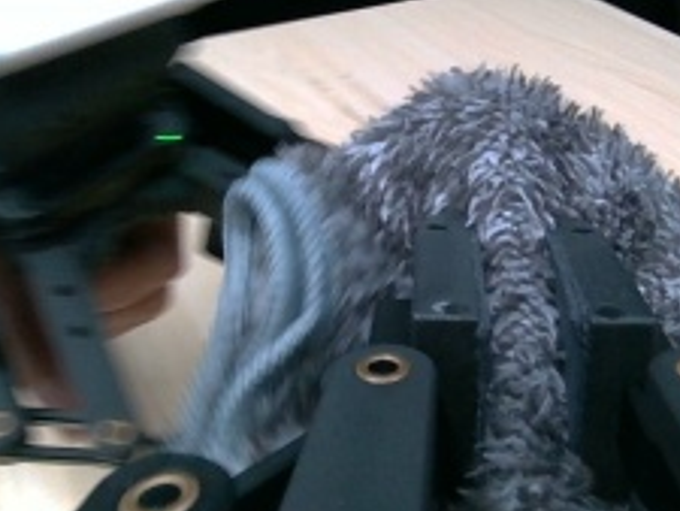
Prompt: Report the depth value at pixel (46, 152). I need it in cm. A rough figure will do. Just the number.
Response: 16

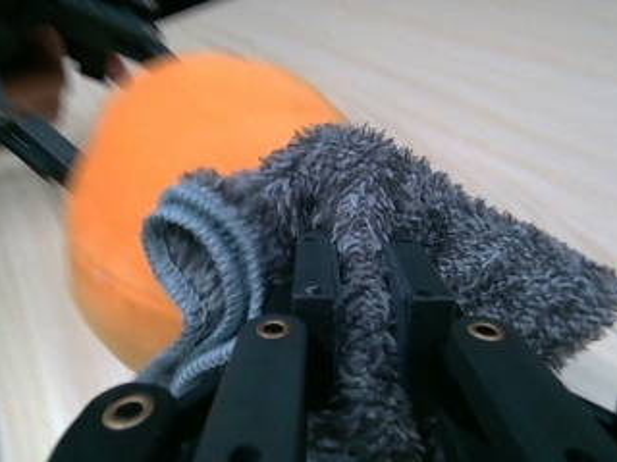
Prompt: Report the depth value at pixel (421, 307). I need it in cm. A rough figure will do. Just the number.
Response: 7

